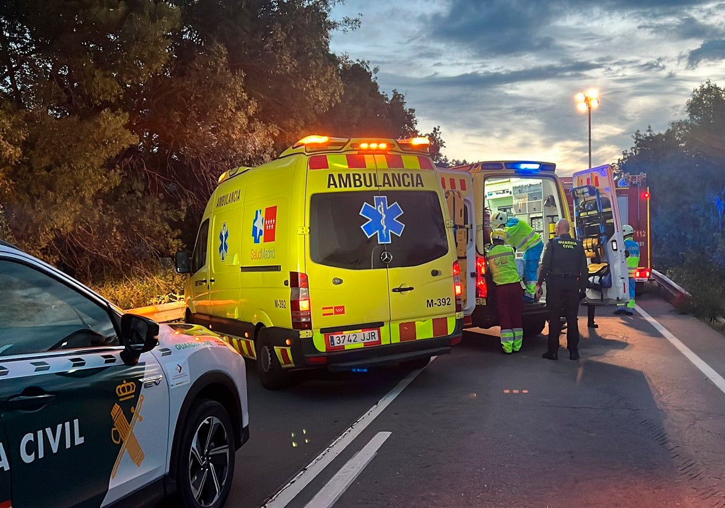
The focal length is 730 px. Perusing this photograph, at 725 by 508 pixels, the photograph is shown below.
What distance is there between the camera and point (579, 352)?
9711 millimetres

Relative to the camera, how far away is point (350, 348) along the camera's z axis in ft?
23.0

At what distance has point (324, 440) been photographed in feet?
18.7

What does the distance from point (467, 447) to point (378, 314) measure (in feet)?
6.65

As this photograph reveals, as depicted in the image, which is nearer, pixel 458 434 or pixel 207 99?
pixel 458 434

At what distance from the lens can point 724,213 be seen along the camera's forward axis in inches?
1148

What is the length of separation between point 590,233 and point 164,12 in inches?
341

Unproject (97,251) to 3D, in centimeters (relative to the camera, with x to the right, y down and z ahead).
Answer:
(-568, -6, 1557)

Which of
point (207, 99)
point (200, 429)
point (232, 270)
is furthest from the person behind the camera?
point (207, 99)

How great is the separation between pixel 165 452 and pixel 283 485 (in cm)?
121

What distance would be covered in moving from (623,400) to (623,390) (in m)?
0.43

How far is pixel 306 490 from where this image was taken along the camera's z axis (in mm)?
4582

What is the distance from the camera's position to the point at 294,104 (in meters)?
18.0

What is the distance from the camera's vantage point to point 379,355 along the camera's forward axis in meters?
7.12

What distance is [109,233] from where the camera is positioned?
48.5 ft

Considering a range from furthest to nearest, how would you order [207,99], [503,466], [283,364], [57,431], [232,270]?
[207,99] > [232,270] > [283,364] > [503,466] > [57,431]

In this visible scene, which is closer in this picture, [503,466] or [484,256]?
[503,466]

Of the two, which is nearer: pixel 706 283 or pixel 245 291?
pixel 245 291

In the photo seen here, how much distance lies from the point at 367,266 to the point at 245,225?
67.3 inches

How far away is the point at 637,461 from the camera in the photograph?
16.5 feet

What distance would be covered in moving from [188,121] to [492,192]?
21.8ft

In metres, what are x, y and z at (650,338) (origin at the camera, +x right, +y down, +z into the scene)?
(4.30, 1.27, 10.82)

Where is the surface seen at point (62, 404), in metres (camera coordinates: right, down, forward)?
(-1.22, 0.61, 2.94)
